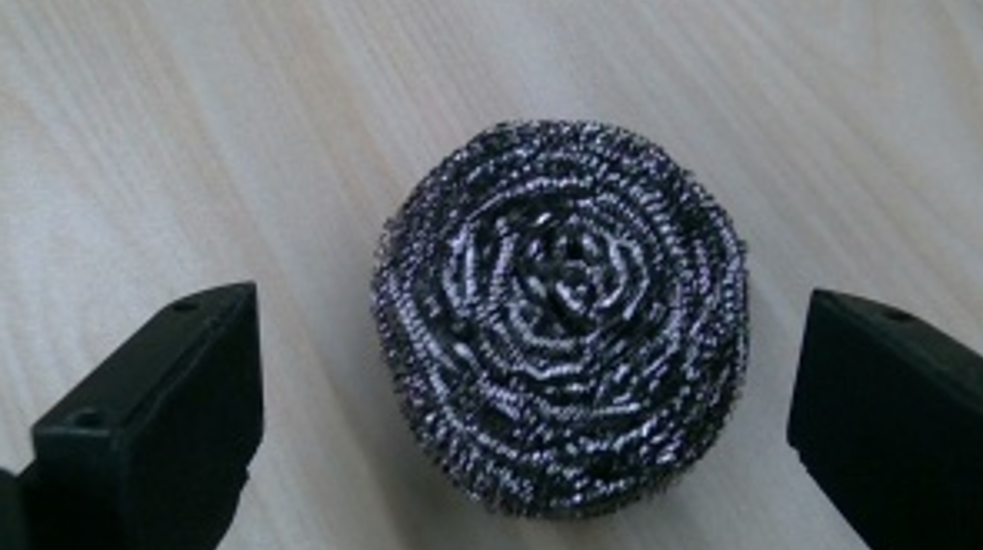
> I want to know how far the steel scrubber is from the camera. Measure in centimetres.
10.1 centimetres
> What's the grasp width for the steel scrubber? Measure in centimetres.
5.5 centimetres
